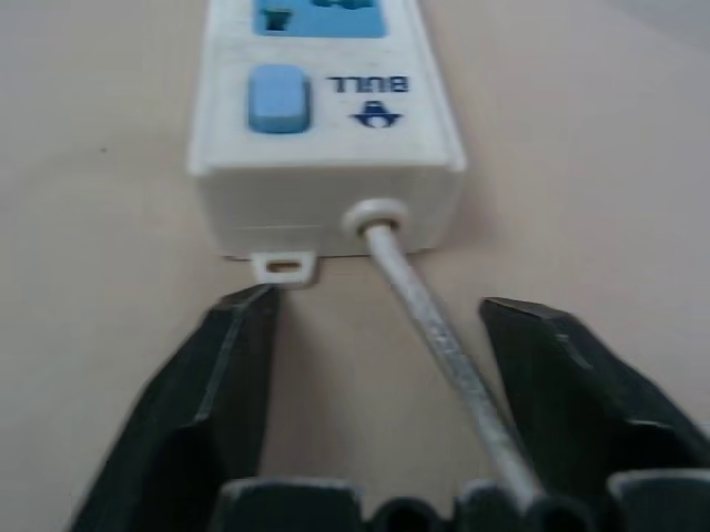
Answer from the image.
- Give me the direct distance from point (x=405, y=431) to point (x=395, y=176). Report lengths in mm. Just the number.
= 55
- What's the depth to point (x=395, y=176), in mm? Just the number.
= 95
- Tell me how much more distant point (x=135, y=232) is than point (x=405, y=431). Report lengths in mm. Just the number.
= 23
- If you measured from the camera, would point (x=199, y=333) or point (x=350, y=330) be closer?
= point (x=199, y=333)
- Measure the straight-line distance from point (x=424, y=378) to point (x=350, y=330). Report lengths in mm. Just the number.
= 21
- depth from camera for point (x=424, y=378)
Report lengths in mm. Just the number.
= 100
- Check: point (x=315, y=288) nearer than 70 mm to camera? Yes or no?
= no
